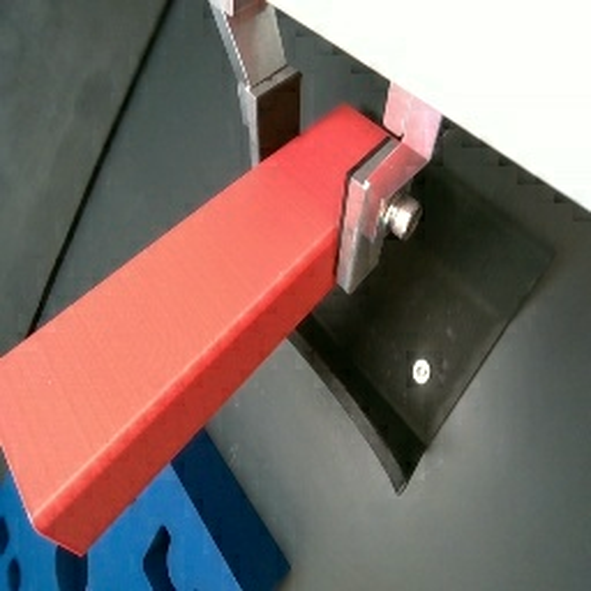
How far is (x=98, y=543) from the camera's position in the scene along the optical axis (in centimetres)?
27.1

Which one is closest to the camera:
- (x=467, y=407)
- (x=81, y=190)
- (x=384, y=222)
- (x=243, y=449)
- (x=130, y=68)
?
(x=384, y=222)

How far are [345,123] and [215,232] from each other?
0.263ft

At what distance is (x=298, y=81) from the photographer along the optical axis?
154mm

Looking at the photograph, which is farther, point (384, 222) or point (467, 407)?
point (467, 407)

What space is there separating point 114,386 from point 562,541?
221mm

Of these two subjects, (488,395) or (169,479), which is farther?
(169,479)

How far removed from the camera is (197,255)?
13.2 centimetres

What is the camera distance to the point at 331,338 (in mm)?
243

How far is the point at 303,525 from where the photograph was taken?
0.25 m

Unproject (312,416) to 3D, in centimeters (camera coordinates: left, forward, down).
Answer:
(-1.7, 25.4, 6.3)

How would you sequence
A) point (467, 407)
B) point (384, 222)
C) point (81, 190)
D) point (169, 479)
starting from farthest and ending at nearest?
point (81, 190), point (169, 479), point (467, 407), point (384, 222)

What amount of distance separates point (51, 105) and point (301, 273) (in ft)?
1.16

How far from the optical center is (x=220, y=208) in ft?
0.47

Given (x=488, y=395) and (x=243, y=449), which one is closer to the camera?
(x=488, y=395)

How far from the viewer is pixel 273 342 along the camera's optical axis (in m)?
0.14

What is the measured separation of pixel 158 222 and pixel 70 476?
10.67 inches

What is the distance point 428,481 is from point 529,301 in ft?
0.32

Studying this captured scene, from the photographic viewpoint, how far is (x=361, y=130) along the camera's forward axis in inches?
6.81

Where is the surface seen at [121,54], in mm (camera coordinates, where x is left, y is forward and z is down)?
(166, 356, -182)

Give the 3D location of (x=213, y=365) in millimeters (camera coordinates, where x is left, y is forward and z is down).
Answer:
(24, 115, 16)

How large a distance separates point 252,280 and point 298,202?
0.120 feet

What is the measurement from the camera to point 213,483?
259 millimetres
